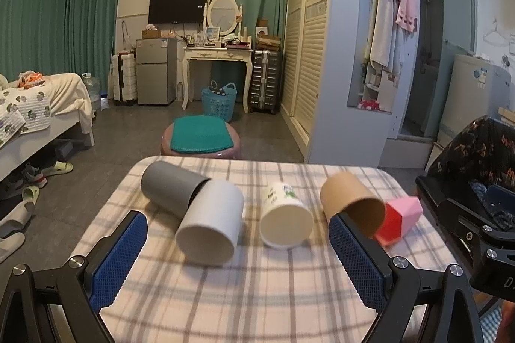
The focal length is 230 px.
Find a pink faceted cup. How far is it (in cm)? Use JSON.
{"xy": [400, 218], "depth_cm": 25.7}
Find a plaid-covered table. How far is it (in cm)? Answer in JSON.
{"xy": [238, 305], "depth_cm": 20.9}
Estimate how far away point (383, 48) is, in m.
1.113
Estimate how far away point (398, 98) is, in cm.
133.3
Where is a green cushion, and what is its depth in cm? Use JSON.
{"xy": [200, 136], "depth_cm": 71.8}
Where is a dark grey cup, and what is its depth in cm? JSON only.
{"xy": [170, 192], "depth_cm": 30.6}
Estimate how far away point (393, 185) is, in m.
0.432
